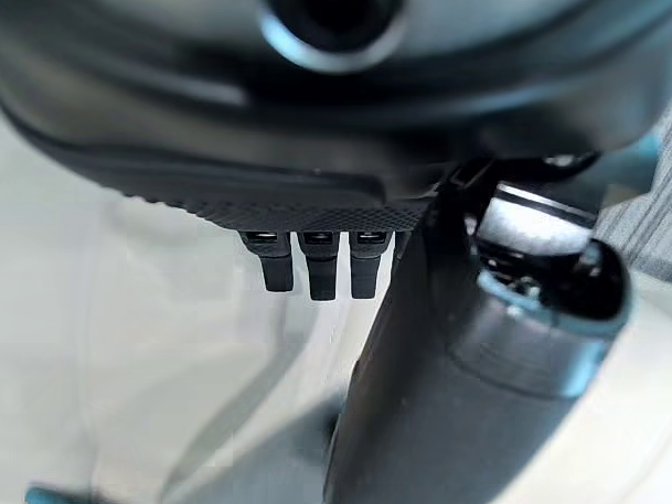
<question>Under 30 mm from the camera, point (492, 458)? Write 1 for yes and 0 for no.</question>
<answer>0</answer>
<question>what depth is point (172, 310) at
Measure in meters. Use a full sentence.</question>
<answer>In this image, the depth of point (172, 310) is roughly 0.272 m.</answer>
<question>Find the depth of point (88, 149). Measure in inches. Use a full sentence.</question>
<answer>From where the picture was taken, point (88, 149) is about 2.2 in away.</answer>
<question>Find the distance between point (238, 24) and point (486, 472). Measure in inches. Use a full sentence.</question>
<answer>Measured point to point, point (238, 24) and point (486, 472) are 3.4 in apart.</answer>
